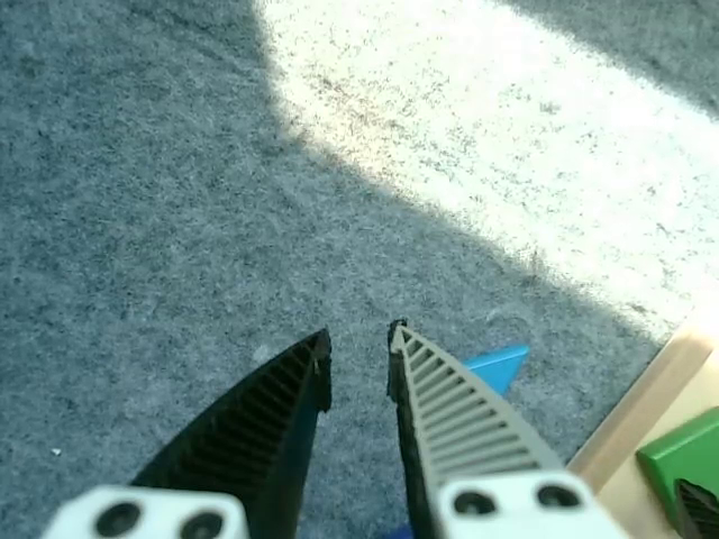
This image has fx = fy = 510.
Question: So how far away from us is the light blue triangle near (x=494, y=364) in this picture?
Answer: 6.8 inches.

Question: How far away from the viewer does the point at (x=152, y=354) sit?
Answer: 6.7 inches.

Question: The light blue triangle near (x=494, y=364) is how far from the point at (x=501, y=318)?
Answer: 0.7 inches.

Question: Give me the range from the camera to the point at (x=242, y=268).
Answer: 6.8 inches.

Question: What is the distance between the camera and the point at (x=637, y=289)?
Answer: 7.3 inches.

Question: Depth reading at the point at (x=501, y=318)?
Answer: 7.1 inches.

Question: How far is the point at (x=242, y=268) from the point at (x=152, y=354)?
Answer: 1.6 inches.

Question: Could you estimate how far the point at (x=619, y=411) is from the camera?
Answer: 7.2 inches.

